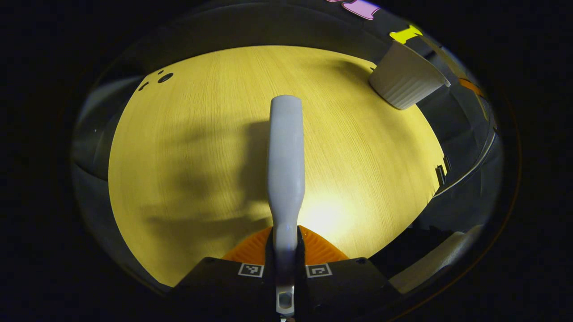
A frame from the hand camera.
camera range to the small broom at 285,156 (mm) ... 107
nearest pick (the yellow wooden desktop at 188,147, pixel 226,240) ... pixel 226,240
closest to lens, pixel 291,120 or pixel 282,77 ... pixel 291,120
range to pixel 205,150 (mm) ... 167
pixel 237,109/pixel 271,65 farther from lens ... pixel 271,65
d(pixel 271,65, the small broom at 285,156) (mm) ... 281
pixel 353,239 depth value (mm) ... 166
